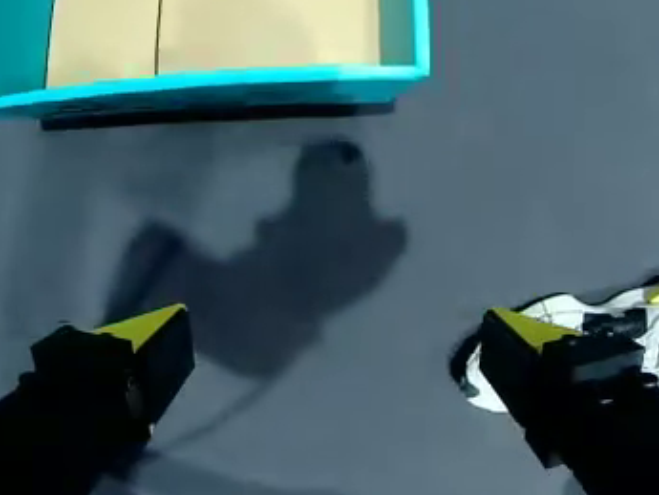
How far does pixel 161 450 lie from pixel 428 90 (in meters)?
0.52

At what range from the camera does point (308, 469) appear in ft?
1.45

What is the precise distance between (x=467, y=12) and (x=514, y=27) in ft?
0.17

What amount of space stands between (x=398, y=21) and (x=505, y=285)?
27.4 centimetres

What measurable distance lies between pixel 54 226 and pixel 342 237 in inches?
12.30

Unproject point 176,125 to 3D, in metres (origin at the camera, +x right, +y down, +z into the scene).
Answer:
(-0.143, -0.107, 0.343)

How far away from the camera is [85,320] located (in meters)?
0.40

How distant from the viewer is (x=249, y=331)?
0.39m

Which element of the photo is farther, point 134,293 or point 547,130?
point 134,293

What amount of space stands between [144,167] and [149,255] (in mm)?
86

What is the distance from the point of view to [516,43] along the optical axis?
0.32 meters

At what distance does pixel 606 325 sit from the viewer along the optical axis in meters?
0.34

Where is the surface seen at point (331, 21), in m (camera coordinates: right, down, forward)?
(0.000, -0.196, 0.316)

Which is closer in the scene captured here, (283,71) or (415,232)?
(283,71)

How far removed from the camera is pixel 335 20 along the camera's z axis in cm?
31.6

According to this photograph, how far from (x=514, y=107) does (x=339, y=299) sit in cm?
24.8

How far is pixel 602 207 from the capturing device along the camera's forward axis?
0.36m

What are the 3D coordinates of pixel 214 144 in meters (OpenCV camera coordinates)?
(-0.105, -0.090, 0.348)

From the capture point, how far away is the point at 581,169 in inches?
13.88

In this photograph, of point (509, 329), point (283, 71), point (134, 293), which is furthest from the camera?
point (134, 293)

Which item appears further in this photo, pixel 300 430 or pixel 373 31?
pixel 300 430

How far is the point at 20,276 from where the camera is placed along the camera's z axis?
38.6 centimetres

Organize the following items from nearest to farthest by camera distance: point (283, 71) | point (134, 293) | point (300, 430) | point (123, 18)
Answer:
point (283, 71)
point (123, 18)
point (134, 293)
point (300, 430)
